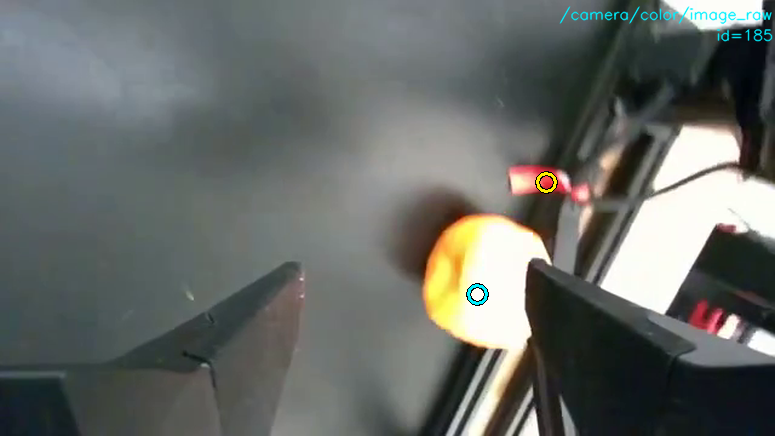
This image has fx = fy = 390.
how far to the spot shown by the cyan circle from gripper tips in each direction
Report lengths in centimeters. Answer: right 3.7 cm, then down 5.5 cm, then forward 8.0 cm
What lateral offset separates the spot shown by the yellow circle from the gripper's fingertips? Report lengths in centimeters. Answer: right 9.2 cm
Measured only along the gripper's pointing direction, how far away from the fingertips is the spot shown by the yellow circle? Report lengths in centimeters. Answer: 14.5 cm
